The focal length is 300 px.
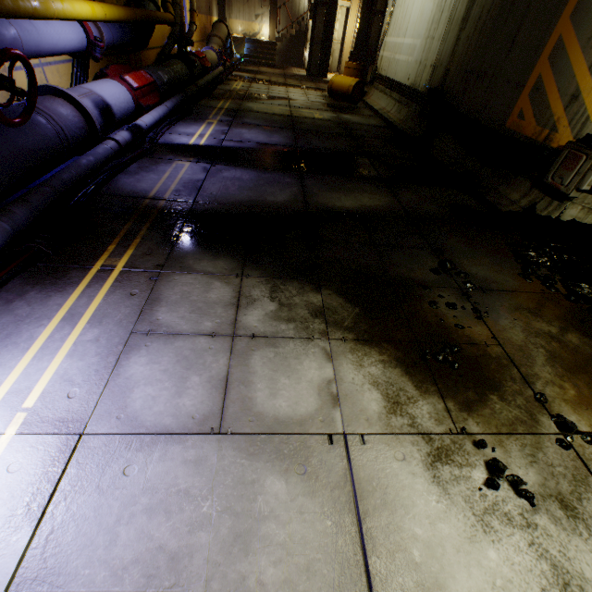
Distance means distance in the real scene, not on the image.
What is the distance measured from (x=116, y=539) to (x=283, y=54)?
90.3ft

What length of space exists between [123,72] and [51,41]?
6.63 feet

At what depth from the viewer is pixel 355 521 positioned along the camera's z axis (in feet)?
4.90

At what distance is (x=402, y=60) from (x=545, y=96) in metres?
7.02

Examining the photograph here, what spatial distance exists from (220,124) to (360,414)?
731 centimetres

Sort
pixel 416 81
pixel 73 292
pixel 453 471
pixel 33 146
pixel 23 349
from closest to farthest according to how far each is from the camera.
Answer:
pixel 453 471
pixel 23 349
pixel 73 292
pixel 33 146
pixel 416 81

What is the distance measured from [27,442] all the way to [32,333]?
2.79 feet

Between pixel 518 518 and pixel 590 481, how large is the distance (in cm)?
61

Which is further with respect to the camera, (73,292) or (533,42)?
(533,42)

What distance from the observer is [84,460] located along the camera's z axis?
1562mm

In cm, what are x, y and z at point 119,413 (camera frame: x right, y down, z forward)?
(-105, 70, 176)

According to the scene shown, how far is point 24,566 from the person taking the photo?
125 centimetres

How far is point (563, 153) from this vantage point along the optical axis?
411cm

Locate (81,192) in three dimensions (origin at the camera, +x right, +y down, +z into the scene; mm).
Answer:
(-2598, -1252, 3592)

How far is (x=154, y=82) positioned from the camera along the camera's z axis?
21.8 feet

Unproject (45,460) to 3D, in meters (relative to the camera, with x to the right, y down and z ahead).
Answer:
(-1.31, 0.86, 1.54)

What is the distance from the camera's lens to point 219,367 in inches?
81.5

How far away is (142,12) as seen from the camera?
252 inches

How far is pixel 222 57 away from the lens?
14.0 metres

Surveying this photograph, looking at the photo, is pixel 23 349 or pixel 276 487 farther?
pixel 23 349

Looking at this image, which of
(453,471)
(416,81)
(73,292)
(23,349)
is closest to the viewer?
(453,471)

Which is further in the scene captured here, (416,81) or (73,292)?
(416,81)

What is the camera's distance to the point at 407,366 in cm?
226
